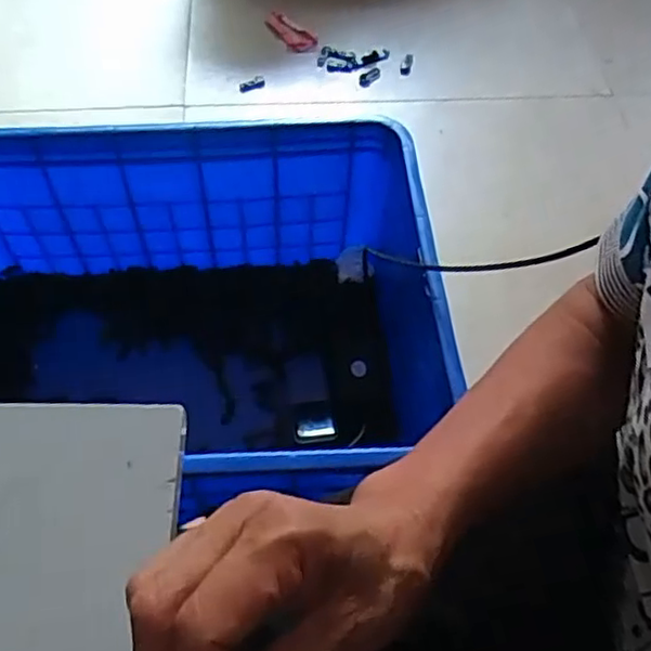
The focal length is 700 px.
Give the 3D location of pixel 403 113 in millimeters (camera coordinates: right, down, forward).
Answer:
(144, -398, 1257)

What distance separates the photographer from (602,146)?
1229mm

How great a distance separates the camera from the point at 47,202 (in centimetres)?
87.5

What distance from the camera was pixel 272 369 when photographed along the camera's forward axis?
99.6 cm

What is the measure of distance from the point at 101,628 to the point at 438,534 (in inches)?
6.04

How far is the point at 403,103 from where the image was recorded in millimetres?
1265

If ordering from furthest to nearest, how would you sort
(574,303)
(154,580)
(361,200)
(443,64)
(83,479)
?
(443,64), (361,200), (574,303), (83,479), (154,580)

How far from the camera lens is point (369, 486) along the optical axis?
12.97 inches

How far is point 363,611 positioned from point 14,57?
4.783ft

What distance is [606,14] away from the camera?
4.522 feet

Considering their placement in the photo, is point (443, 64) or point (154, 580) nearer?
point (154, 580)

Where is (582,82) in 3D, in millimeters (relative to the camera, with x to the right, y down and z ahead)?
(492, -470, 1307)

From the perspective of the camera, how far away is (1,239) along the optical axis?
935 millimetres

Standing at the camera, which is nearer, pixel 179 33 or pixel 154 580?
pixel 154 580

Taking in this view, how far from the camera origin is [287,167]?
84.8 centimetres

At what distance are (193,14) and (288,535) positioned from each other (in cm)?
135.4

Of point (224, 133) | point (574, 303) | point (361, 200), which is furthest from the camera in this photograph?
point (361, 200)

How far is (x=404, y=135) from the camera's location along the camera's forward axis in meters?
0.794

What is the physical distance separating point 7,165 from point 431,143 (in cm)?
74.8

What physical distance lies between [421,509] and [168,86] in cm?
128.6

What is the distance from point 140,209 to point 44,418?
59.2 centimetres

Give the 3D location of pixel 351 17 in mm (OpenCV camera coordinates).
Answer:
(53, -633, 1356)

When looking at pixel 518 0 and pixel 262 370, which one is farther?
pixel 518 0
